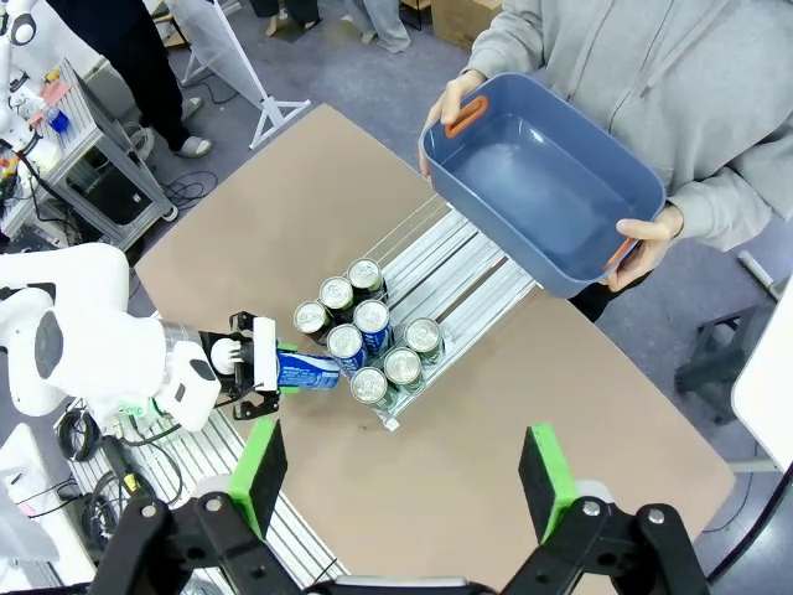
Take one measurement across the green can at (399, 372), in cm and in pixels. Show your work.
True span ≈ 5.0 cm
Edge pixels: (388, 378), (420, 362)
Span in the image = √((420 - 388)² + (378 - 362)²) = 36 px
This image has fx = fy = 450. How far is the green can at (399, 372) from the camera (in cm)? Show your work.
Distance from the camera = focal length · true span / span in the image = 450 · 5.0 / 36 = 62.5 cm
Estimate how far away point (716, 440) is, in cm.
142.2
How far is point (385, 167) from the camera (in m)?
0.89
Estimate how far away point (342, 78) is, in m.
2.15
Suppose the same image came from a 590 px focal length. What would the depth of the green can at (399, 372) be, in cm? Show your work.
Distance from the camera = focal length · true span / span in the image = 590 · 5.0 / 36 = 81.9 cm
